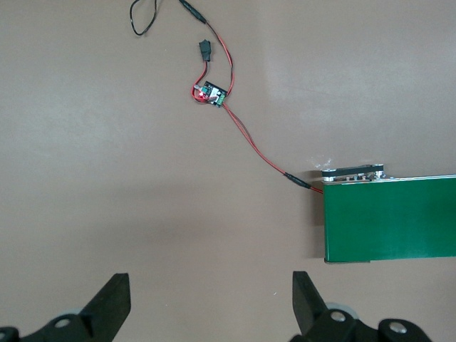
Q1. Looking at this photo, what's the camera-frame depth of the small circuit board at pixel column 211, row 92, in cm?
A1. 54.9 cm

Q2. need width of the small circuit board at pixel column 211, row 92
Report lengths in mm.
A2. 36 mm

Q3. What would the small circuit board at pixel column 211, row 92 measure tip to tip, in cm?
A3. 5.3 cm

